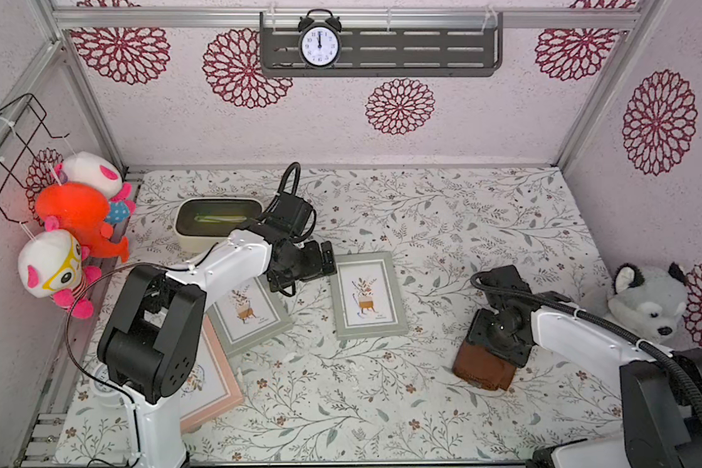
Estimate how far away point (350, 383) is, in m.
0.881
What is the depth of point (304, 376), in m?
0.890
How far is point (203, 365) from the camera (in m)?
0.889
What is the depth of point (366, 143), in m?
1.234
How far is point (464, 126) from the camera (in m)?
1.193
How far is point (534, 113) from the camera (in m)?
1.159
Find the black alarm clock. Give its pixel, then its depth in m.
(319, 42), 0.912 m
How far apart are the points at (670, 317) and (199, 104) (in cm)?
103.9
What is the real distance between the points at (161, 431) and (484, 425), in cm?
56.2
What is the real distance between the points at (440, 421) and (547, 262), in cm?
45.1
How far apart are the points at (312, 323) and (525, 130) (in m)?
0.742
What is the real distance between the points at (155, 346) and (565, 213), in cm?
101.9
